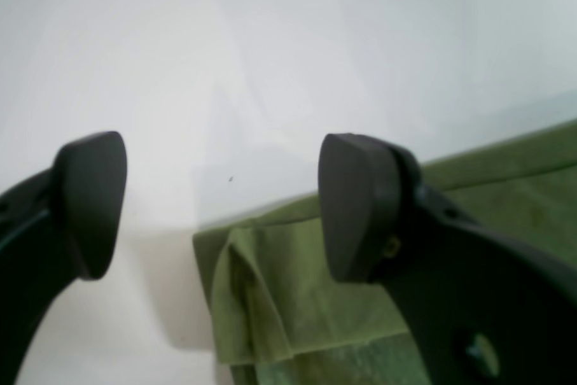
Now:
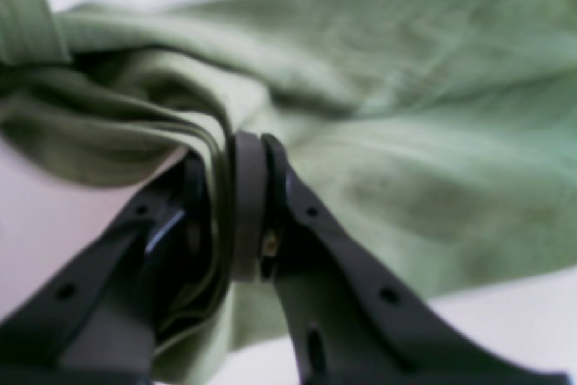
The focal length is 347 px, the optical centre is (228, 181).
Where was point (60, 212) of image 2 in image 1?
[290, 168]
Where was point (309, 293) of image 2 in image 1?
on the gripper
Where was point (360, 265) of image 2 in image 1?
on the gripper
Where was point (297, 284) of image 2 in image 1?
on the gripper
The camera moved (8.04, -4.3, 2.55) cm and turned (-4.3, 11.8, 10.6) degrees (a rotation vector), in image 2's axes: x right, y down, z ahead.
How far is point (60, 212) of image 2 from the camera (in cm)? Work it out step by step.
Match in image 1: (290, 168)
Lens distortion: small
Without the rotation = (290, 168) rotated by (4.3, -11.8, -10.6) degrees = (213, 138)
Shift in x = 213 − 60 = 153 px
Pixels from centre = 213 − 228 = -15 px
Depth = (focal length × move right − pixels from centre × move ahead) / shift = (347 × 8.04 − (-15) × 2.55) / 153 = (2789.88 − (-38.25)) / 153 = 2828.13 / 153 = 18.5 cm
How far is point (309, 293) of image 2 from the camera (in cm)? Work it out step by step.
Match in image 1: it moves with the camera, so can't triangulate
Depth ≈ 7.9 cm
